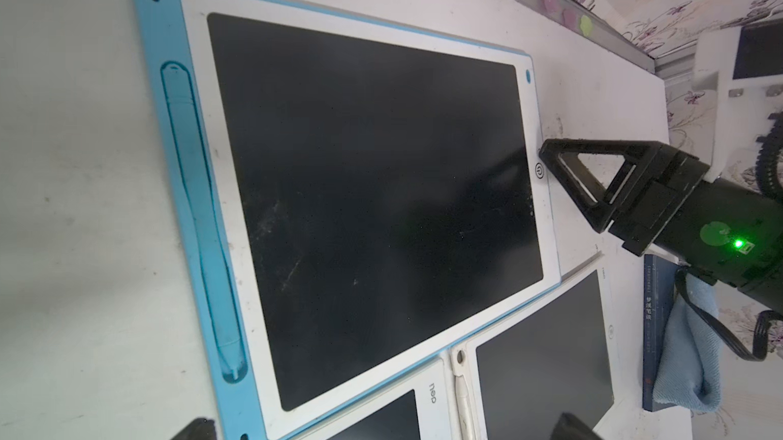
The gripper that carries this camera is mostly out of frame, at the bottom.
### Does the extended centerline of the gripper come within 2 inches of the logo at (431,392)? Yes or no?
no

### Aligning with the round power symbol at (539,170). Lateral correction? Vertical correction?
right: 5.3 inches / up: 0.1 inches

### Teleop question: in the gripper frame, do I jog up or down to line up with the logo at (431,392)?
down

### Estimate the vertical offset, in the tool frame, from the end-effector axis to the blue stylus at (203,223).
up: 1.1 inches

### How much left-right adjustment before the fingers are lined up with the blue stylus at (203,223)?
left: 3.0 inches

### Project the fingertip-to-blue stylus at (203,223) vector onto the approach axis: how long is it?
about 2.7 inches

